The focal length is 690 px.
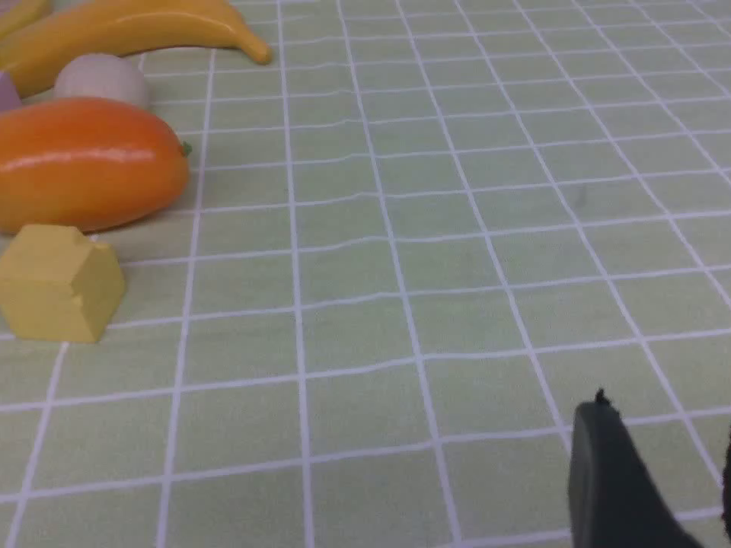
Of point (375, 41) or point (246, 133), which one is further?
point (375, 41)

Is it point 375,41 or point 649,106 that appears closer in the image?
point 649,106

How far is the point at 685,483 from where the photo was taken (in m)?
0.233

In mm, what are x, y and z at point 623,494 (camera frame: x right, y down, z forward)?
(32, 28, 84)

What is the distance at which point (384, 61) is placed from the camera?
1.583ft

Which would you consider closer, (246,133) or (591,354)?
(591,354)

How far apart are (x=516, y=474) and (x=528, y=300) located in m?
0.089

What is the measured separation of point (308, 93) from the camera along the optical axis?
44.8 centimetres

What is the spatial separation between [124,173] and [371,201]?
11.9 cm

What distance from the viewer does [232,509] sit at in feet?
0.765

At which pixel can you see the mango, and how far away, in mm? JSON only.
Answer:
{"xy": [56, 163], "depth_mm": 317}

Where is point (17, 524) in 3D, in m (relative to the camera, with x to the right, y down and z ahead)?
(-0.114, 0.082, 0.233)

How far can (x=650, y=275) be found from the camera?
1.023ft

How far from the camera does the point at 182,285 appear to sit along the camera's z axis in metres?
0.316

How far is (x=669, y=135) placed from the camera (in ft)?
1.316

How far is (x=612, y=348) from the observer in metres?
0.280

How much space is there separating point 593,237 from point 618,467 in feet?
0.853

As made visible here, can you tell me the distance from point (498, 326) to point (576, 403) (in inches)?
1.88
